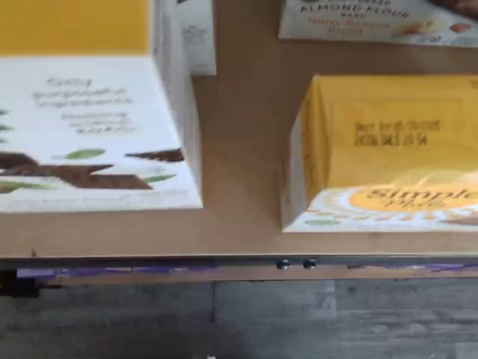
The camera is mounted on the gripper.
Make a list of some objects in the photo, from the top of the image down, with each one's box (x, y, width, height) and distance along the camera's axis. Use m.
- yellow and white box: [0, 0, 202, 213], 0.131 m
- yellow and white box: [279, 0, 199, 47], 0.297 m
- yellow and white box: [179, 0, 38, 76], 0.247 m
- yellow and white box: [282, 76, 196, 156], 0.161 m

